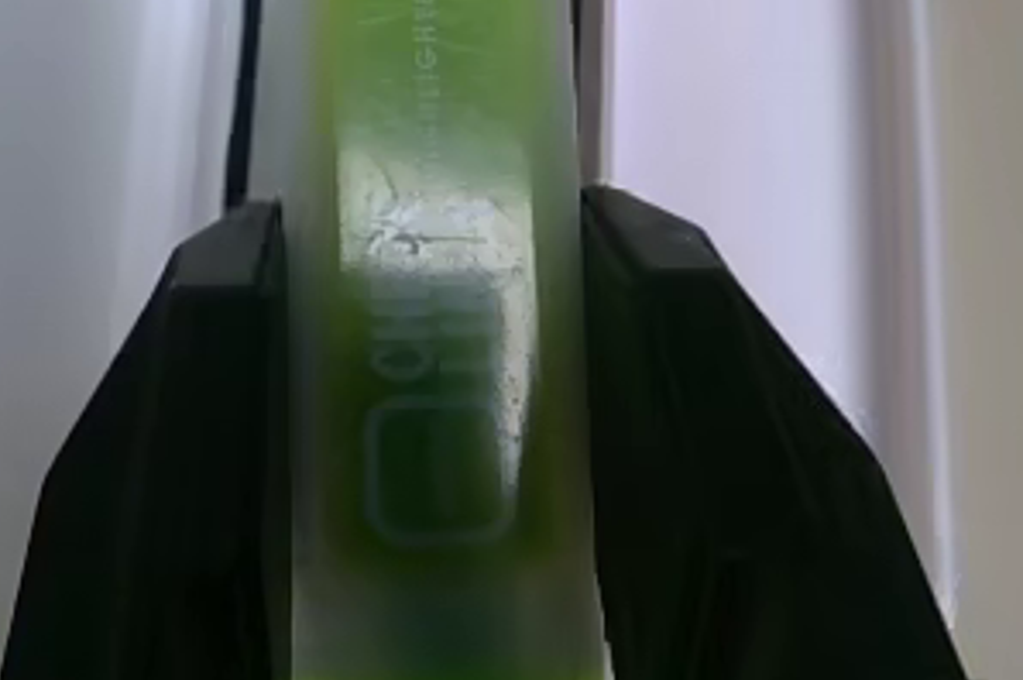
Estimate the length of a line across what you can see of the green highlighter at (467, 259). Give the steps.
Actual size ≈ 2.2 cm
Endpoints: (291, 269), (579, 253)
Apparent size = √((579 - 291)² + (269 - 253)²) = 288 px
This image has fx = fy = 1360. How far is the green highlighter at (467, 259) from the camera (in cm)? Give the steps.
Depth = focal length · actual size / apparent size = 1360 · 2.2 / 288 = 10.4 cm
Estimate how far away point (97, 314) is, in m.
0.158
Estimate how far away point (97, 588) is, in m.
0.075
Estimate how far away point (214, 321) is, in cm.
9.4
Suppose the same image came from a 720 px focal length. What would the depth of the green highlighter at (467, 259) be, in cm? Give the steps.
Depth = focal length · actual size / apparent size = 720 · 2.2 / 288 = 5.5 cm
